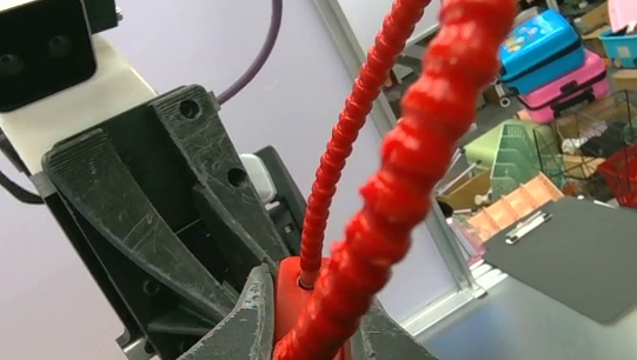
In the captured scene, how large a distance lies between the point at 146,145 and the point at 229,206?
4.1 centimetres

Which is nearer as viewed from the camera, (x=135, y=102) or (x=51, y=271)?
(x=135, y=102)

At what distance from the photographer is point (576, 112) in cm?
270.6

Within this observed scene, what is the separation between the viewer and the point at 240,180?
0.197 m

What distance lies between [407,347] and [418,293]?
33.81 inches

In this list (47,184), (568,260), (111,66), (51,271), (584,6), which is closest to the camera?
(47,184)

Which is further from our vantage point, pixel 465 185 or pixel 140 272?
pixel 465 185

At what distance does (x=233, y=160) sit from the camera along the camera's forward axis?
19.4 cm

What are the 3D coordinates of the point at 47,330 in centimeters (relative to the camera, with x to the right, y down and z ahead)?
(-42.7, 23.7, 78.2)

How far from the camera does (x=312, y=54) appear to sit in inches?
30.93

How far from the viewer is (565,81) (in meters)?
2.673

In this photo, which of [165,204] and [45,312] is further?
[45,312]

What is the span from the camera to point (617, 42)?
136.28 inches

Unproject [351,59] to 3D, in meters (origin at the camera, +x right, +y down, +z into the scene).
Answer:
(0.049, -0.180, 0.781)

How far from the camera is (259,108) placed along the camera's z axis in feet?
2.583

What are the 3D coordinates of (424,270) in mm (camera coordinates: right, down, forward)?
(190, 162, 904)

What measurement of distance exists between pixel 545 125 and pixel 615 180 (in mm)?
735

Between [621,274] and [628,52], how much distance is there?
3257 mm

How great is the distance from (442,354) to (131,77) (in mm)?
726

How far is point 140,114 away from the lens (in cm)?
19.4

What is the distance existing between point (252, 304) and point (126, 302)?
9.6 centimetres

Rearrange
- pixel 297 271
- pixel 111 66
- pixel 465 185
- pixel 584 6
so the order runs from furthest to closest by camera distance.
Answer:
pixel 584 6 > pixel 465 185 > pixel 111 66 > pixel 297 271

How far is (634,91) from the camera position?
3.167 meters
